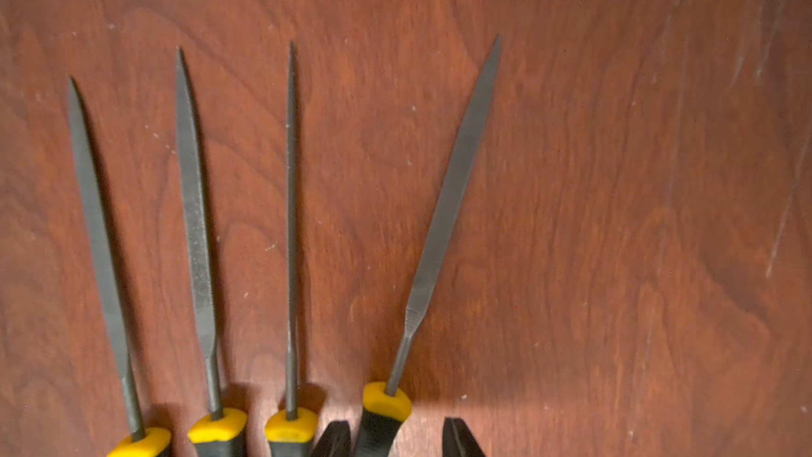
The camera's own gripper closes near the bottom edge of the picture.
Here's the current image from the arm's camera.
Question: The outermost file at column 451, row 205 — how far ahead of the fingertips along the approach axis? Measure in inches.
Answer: 1.6 inches.

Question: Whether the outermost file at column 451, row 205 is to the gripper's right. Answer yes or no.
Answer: Yes.

